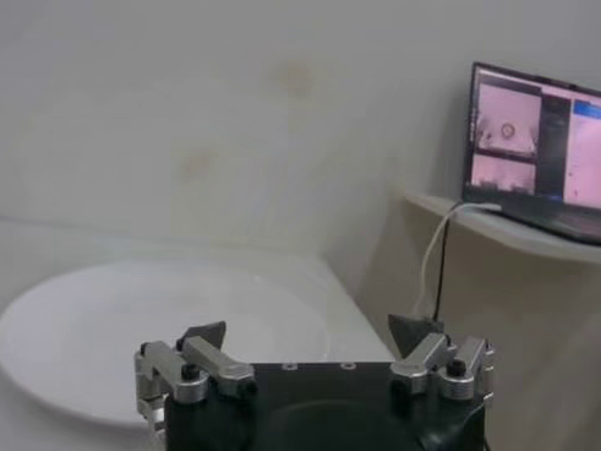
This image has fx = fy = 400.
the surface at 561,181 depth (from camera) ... 0.77 metres
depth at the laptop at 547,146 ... 0.76 metres
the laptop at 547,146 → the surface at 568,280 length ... 0.32 metres
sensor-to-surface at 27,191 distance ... 0.68 metres
